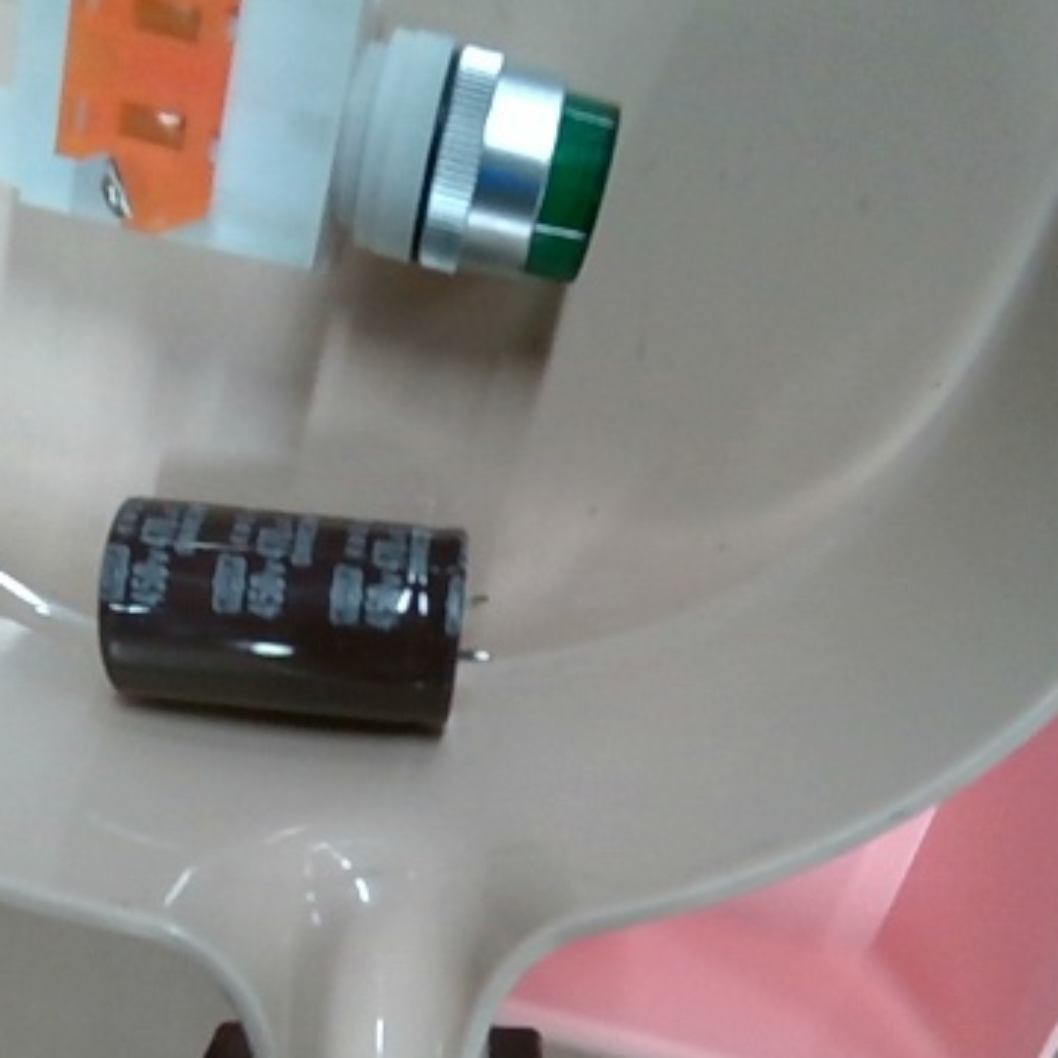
Input: Compare the black block at x=281, y=611 with the bin at x=1027, y=926: which one is closer to the camera? Answer in JSON.
Output: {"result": "black block"}
Input: Length of the black block at x=281, y=611 (longest side) in mm? Answer in JSON.
Output: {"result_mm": 52}
Input: How wide is the black block at x=281, y=611 from the gripper's point of view in mm? Answer in JSON.
Output: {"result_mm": 30}
